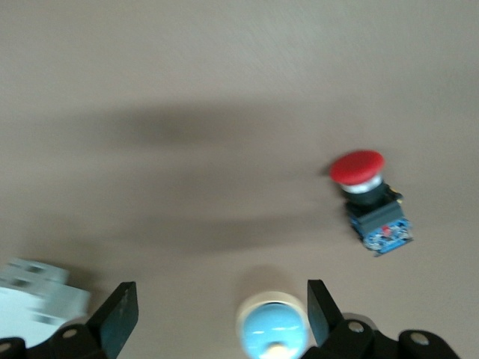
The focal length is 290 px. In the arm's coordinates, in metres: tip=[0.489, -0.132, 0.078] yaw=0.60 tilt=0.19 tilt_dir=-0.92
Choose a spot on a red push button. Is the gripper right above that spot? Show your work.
Red push button: at (370, 199)
Going straight down, the gripper lands at: (226, 221)
Gap right in the picture: about 0.107 m
Gap up in the picture: about 0.029 m
Picture right, in the arm's axes = (cos(yaw), sin(yaw)) = (cos(0.60), sin(0.60)) = (0.825, 0.565)
Picture up, in the arm's axes = (-sin(yaw), cos(yaw)) = (-0.565, 0.825)
Move = gap right * picture right + gap up * picture up = 0.107 * (0.825, 0.565) + 0.029 * (-0.565, 0.825) = (0.072, 0.084) m
Target = tip + move = (0.489, -0.132) + (0.072, 0.084) = (0.561, -0.048) m
Distance to move = sqrt(0.072^2 + 0.084^2) = 0.111 m
Lined up (within 0.02 m)? 0.111 >= 0.02, so no
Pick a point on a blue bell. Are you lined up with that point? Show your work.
Blue bell: at (274, 329)
Going straight down, the gripper lands at: (226, 221)
Gap right in the picture: about 0.038 m
Gap up in the picture: about -0.086 m
Picture right, in the arm's axes = (cos(yaw), sin(yaw)) = (cos(0.60), sin(0.60)) = (0.825, 0.565)
Picture up, in the arm's axes = (-sin(yaw), cos(yaw)) = (-0.565, 0.825)
Move = gap right * picture right + gap up * picture up = 0.038 * (0.825, 0.565) + (-0.086) * (-0.565, 0.825) = (0.080, -0.049) m
Target = tip + move = (0.489, -0.132) + (0.080, -0.049) = (0.569, -0.181) m
Distance to move = sqrt(0.080^2 + (-0.049)^2) = 0.094 m
Lined up (within 0.02 m)? 0.094 >= 0.02, so no
